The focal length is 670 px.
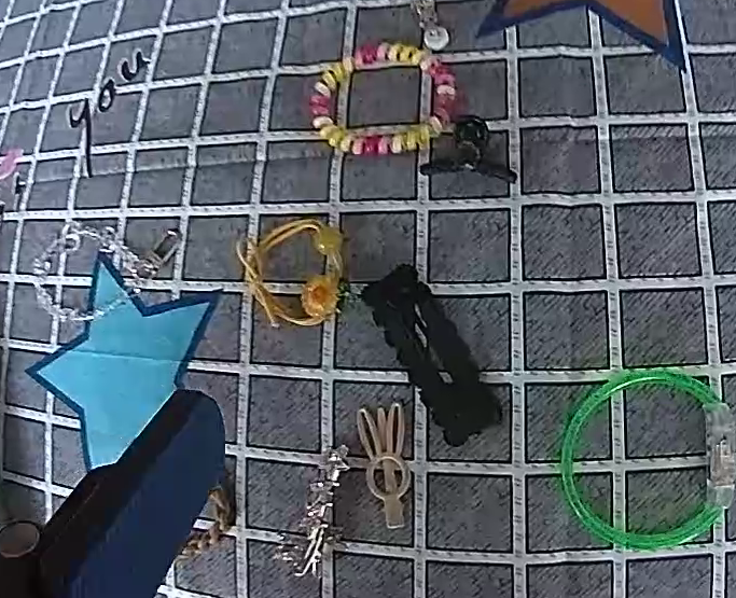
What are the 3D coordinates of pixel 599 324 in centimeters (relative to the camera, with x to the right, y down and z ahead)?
(9.7, 1.2, 26.9)

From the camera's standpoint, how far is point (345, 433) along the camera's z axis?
29.3 cm

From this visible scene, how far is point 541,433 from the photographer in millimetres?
267

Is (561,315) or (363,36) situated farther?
(363,36)

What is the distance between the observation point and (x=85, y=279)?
35.2 centimetres

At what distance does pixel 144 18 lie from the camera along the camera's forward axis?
38.0 centimetres

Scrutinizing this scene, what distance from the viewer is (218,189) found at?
33.6 cm

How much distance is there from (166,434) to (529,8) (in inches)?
11.21

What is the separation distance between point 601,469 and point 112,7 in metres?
0.400

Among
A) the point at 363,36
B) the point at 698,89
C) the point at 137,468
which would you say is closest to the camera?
the point at 137,468

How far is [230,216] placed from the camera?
330 millimetres

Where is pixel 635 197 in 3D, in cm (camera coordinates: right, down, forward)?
(11.7, -4.4, 27.3)

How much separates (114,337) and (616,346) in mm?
251

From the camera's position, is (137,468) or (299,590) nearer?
(137,468)

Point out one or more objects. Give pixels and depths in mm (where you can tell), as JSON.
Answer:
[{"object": "green bangle", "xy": [643, 460]}, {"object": "beige bunny clip", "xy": [387, 466], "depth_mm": 282}, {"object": "black hair clip", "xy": [433, 358], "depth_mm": 285}, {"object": "yellow flower band", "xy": [299, 277]}]

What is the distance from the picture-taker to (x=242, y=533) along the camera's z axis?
298 millimetres

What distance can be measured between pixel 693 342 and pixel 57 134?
1.240ft

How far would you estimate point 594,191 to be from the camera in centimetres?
27.8
